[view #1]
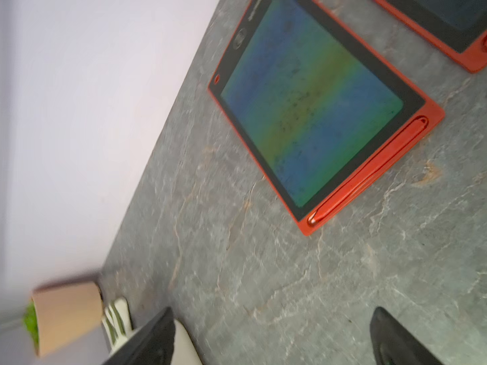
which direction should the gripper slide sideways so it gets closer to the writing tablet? Right
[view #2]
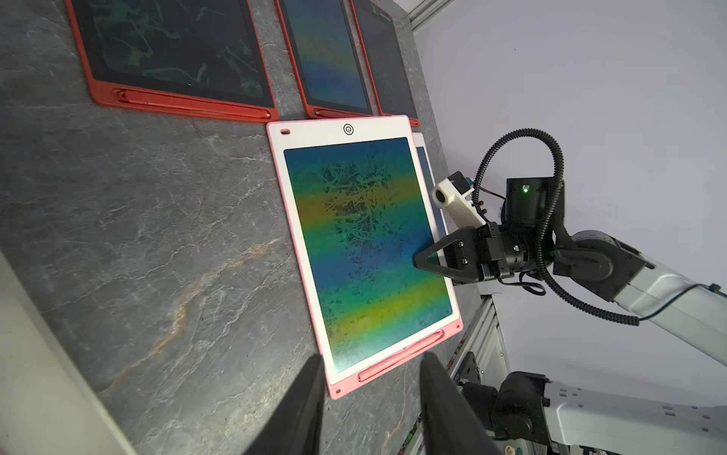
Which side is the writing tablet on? Left
